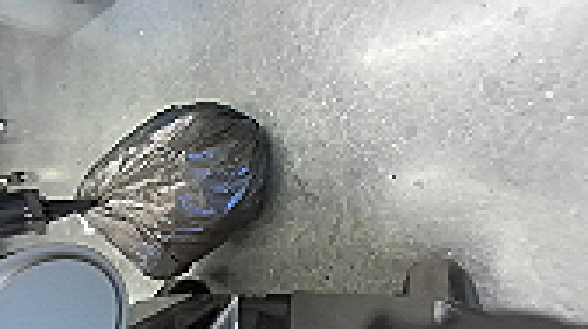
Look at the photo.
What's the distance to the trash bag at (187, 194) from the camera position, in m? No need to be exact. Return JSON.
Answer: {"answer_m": 0.53}
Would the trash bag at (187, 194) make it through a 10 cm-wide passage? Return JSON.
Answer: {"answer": false}
